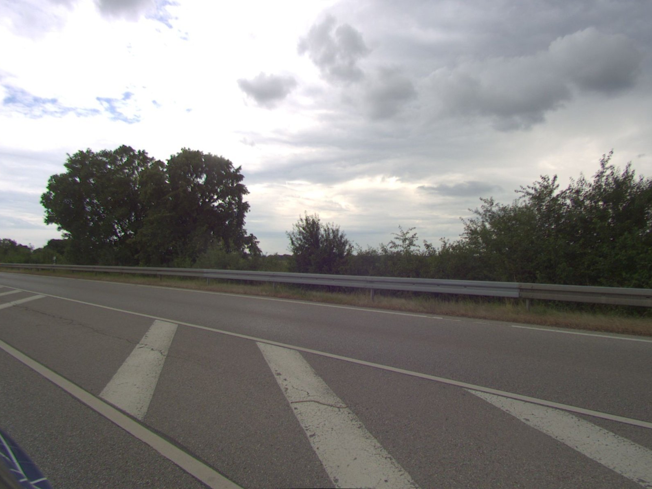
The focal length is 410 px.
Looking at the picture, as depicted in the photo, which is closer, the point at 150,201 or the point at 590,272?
the point at 590,272

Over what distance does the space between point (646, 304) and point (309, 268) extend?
983cm

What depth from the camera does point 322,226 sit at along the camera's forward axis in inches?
576

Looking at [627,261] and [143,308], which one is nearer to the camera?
[627,261]

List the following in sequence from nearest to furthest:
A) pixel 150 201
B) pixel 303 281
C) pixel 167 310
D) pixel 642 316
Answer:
1. pixel 642 316
2. pixel 167 310
3. pixel 303 281
4. pixel 150 201

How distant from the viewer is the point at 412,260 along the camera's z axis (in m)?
12.3

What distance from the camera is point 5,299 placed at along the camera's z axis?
13638 millimetres

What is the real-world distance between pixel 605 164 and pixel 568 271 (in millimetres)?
2576

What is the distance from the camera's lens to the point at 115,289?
54.8 feet

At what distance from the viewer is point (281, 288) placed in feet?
45.1

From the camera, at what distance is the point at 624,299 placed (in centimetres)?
731

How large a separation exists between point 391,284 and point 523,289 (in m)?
3.21

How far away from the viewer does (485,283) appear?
11.0m

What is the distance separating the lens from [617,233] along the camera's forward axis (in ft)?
29.9

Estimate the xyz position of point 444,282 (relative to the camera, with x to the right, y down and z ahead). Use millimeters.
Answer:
(3386, 1044, 11606)

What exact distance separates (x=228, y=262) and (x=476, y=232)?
1173 cm

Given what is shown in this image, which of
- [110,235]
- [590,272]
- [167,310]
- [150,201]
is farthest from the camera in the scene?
[110,235]

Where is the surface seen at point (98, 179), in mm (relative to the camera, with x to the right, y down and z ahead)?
(-17495, -4802, 31269)

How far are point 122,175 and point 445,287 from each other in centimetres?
2768

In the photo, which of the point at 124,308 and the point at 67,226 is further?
the point at 67,226

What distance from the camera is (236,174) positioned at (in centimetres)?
2825

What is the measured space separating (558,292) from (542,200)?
326 cm

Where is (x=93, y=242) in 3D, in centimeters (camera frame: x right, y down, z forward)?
(-1761, -15, 3087)
